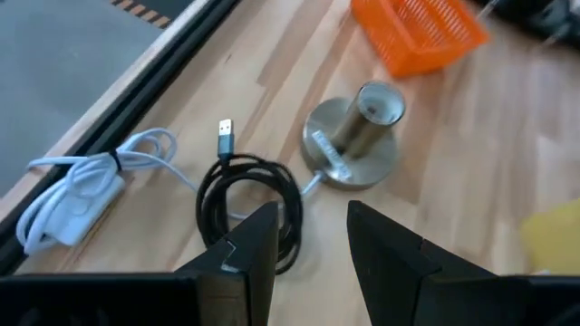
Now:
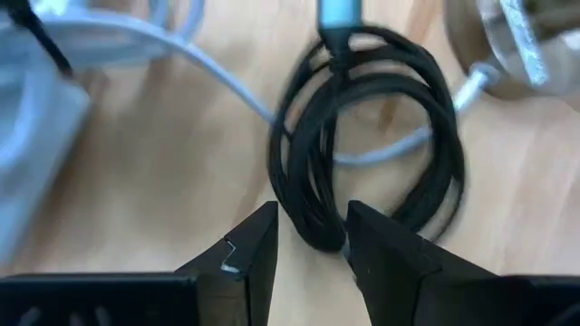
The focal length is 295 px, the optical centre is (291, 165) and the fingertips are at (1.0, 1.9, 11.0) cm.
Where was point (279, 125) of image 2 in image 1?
[199, 193]
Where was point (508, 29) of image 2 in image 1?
[326, 154]
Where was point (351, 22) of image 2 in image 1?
[228, 152]
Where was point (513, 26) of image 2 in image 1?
[326, 153]
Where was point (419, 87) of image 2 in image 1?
[268, 178]
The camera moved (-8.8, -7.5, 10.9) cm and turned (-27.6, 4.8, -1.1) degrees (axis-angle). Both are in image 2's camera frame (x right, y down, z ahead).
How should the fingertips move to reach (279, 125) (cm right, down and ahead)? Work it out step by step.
In image 1: (199, 193)
Lens distortion: small
Corrected for the turn = (199, 193) rotated by (27.6, -4.8, 1.1) degrees = (163, 41)
Disparity in x = 163 − 279 = -116 px
Pixels from centre = 163 − 291 = -128 px
Depth = (focal length × move right − pixels from centre × move ahead) / disparity = (295 × (-8.8) − (-128) × 10.9) / (-116) = (-2596 − (-1395.2)) / (-116) = -1200.8 / (-116) = 10.4 cm
Right of the camera = (x − centre x) × depth / focal length = (279 − 291) × 10.4 / 295 = -0.4 cm
Down from the camera = (y − centre y) × depth / focal length = (125 − 165) × 10.4 / 295 = -1.4 cm
Offset = (right, down, depth) − fingertips = (-0.4, -1.4, 10.4) − (1.0, 1.9, 11.0) = (-1.4, -3.3, -0.6) cm
Between the fingers? no
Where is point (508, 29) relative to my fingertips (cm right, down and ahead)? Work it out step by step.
In image 1: (326, 154)
Lens distortion: small
Corrected for the turn = (326, 154) rotated by (27.6, -4.8, 1.1) degrees = (306, -2)
Disparity in x = 306 − 508 = -202 px
Pixels from centre = 306 − 291 = 15 px
Depth = (focal length × move right − pixels from centre × move ahead) / disparity = (295 × (-8.8) − 15 × 10.9) / (-202) = (-2596 − 163.5) / (-202) = -2759.5 / (-202) = 13.7 cm
Right of the camera = (x − centre x) × depth / focal length = (508 − 291) × 13.7 / 295 = 10.1 cm
Down from the camera = (y − centre y) × depth / focal length = (29 − 165) × 13.7 / 295 = -6.3 cm
Offset = (right, down, depth) − fingertips = (10.1, -6.3, 13.7) − (1.0, 1.9, 11.0) = (9.1, -8.2, 2.7) cm
Between the fingers? no
